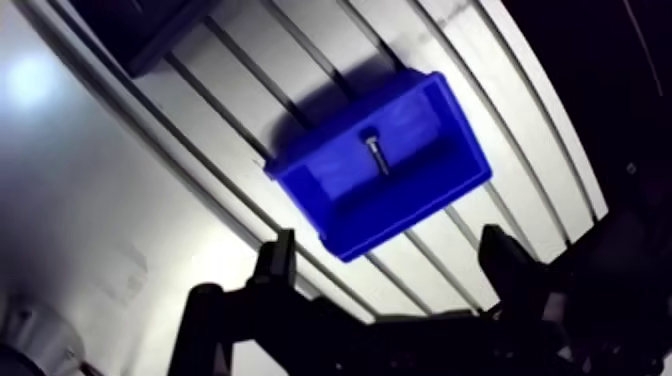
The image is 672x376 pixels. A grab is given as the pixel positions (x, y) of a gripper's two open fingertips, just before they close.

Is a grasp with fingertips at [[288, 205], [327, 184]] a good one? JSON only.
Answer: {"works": true}

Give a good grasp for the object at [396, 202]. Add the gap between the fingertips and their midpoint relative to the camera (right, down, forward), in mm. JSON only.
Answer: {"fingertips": [[344, 90], [376, 131]], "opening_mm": 44, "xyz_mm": [32, -65, 306]}

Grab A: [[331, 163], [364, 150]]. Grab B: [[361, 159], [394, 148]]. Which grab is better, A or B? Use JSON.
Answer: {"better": "B", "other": "misses"}

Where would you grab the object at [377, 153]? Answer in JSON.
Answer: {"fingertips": [[361, 160], [394, 148]]}

